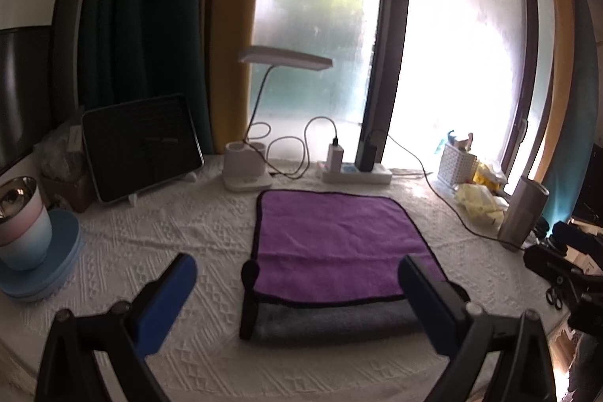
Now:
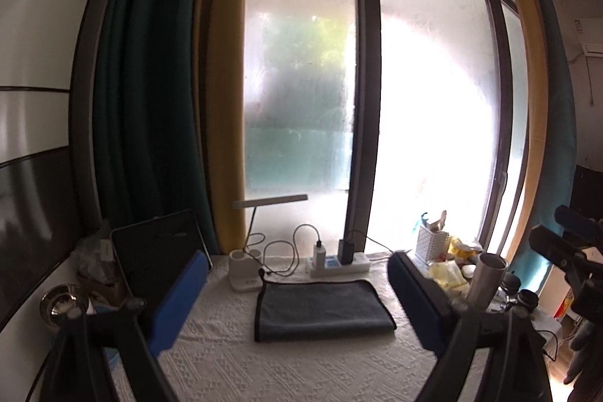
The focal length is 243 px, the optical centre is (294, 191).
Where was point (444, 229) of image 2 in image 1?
[471, 152]
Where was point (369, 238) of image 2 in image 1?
[386, 156]
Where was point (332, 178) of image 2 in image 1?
[349, 81]
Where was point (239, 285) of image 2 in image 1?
[235, 183]
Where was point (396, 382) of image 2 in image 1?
hidden
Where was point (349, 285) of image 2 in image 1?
[370, 195]
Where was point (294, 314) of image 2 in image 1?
[305, 218]
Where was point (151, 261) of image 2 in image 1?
[126, 151]
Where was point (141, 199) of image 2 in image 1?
[126, 88]
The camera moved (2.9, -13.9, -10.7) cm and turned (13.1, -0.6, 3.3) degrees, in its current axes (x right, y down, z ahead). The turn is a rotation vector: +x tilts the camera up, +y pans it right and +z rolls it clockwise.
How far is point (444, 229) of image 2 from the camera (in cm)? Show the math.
Match in image 1: (471, 152)
Lens distortion: too large to triangulate
Depth by eye ≈ 69.2 cm
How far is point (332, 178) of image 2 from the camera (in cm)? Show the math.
Match in image 1: (349, 81)
Lens distortion: too large to triangulate
Depth by eye ≈ 83.8 cm
